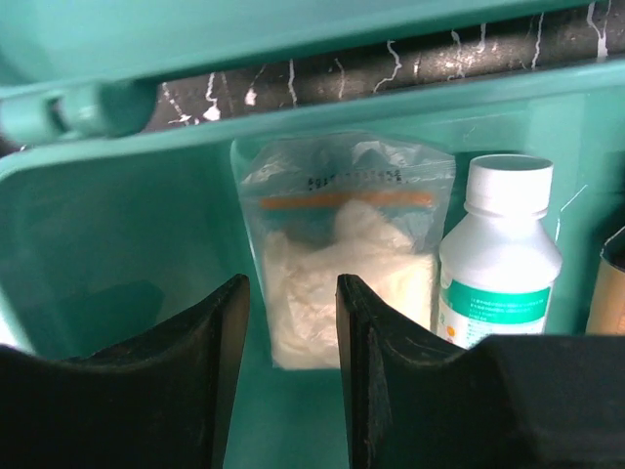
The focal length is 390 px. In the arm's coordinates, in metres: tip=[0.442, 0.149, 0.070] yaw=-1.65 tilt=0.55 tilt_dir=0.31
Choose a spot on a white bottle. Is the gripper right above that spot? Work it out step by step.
White bottle: at (500, 259)
Spot straight below the gripper: (310, 248)
Offset right in the picture ≈ 0.076 m
Offset up in the picture ≈ 0.011 m (measured parallel to the ground, though from here the point appears below the landing spot)
Picture right, in the arm's axes = (cos(yaw), sin(yaw)) = (cos(-1.65), sin(-1.65)) = (-0.079, -0.997)
Picture up, in the arm's axes = (-sin(yaw), cos(yaw)) = (0.997, -0.079)
Move = offset right * picture right + offset up * picture up = 0.076 * (-0.079, -0.997) + 0.011 * (0.997, -0.079) = (0.005, -0.077) m
Target = tip + move = (0.442, 0.149) + (0.005, -0.077) = (0.447, 0.072) m
Length of the move = sqrt(0.005^2 + (-0.077)^2) = 0.077 m
Lined up (within 0.02 m)? 0.077 >= 0.02, so no
